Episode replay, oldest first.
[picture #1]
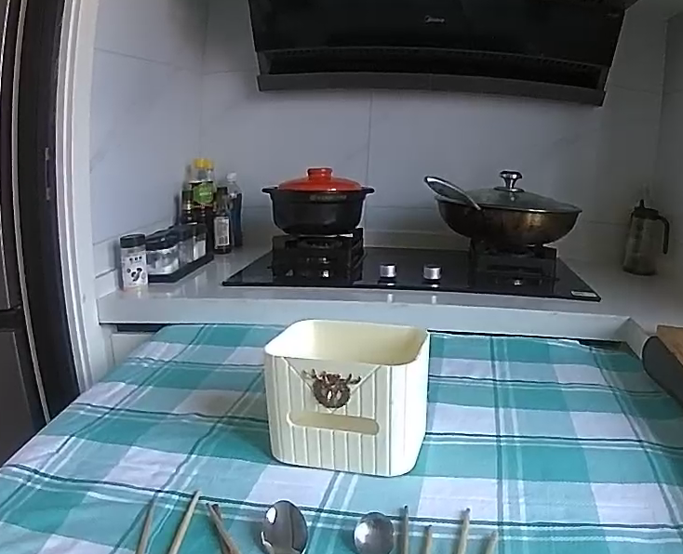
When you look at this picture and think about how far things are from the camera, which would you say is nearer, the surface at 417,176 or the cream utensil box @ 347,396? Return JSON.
{"value": "cream utensil box @ 347,396"}

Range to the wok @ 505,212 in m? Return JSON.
{"value_m": 1.12}

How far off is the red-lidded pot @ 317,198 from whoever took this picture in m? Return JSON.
{"value_m": 1.24}

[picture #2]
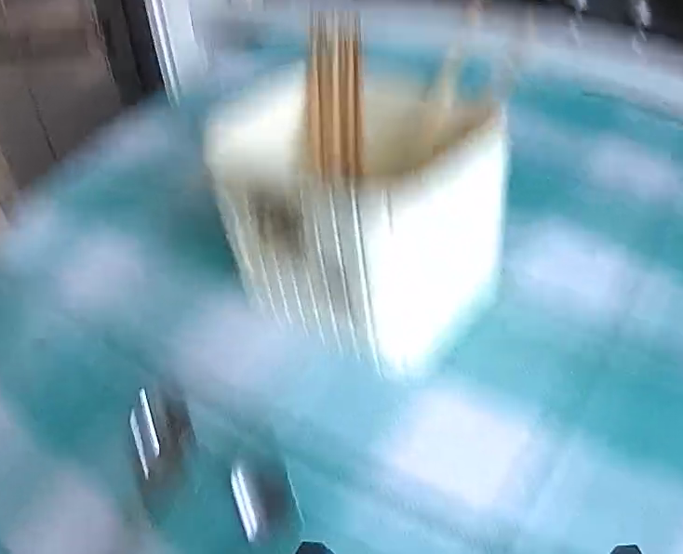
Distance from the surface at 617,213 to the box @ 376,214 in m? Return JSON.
{"value_m": 0.27}

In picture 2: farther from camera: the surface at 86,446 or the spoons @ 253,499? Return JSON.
{"value": "surface at 86,446"}

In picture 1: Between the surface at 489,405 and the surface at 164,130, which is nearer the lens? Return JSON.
{"value": "surface at 489,405"}

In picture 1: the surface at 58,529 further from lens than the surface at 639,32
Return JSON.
{"value": false}

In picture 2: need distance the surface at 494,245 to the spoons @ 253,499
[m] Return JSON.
{"value_m": 0.23}

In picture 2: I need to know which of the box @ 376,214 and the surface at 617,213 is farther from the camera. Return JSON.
{"value": "surface at 617,213"}

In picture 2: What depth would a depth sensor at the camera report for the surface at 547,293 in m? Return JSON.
{"value_m": 0.38}

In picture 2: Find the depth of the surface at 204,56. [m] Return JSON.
{"value_m": 0.94}

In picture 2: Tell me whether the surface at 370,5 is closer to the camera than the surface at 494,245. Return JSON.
{"value": false}

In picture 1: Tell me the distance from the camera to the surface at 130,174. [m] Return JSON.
{"value_m": 1.23}

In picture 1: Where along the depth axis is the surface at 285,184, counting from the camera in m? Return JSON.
{"value_m": 1.29}

